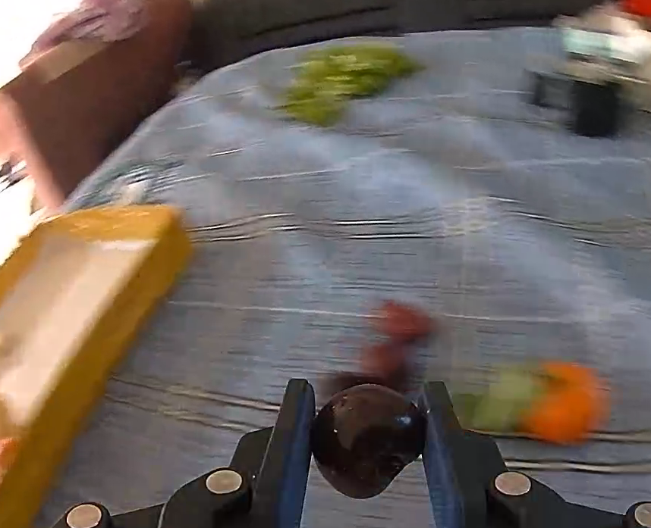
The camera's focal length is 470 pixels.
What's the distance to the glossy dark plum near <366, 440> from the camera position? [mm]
Approx. 106 millimeters
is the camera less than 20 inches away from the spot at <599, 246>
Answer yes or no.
Yes
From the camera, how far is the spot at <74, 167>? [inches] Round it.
Approx. 53 inches
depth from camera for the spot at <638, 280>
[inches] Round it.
Approx. 9 inches
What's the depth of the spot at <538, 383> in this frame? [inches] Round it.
Approx. 7 inches
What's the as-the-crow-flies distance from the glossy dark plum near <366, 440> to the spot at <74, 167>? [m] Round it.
Approx. 1.53 meters
